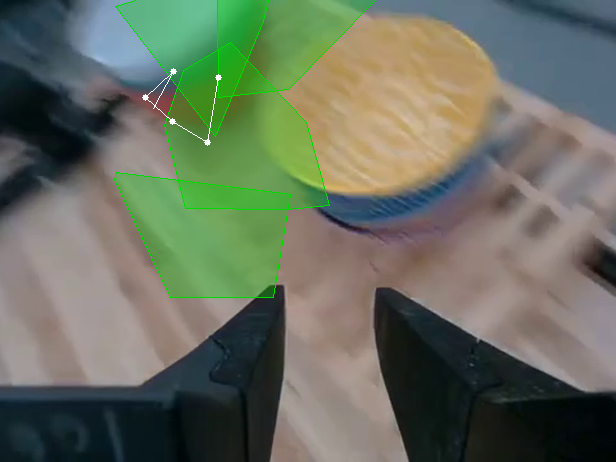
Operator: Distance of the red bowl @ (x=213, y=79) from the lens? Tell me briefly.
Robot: The red bowl @ (x=213, y=79) sits about 322 millimetres away.
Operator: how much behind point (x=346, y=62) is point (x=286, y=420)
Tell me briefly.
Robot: The gap is 172 millimetres.
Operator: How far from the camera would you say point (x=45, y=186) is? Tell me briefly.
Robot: It's 672 millimetres away.
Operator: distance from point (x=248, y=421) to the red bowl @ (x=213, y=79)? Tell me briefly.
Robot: About 304 millimetres, straight-line.
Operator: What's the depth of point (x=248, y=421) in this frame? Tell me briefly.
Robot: Approximately 65 millimetres.
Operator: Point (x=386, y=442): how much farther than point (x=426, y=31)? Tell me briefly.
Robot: Looks like 157 millimetres.
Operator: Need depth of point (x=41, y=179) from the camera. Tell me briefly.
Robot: Depth: 654 millimetres.
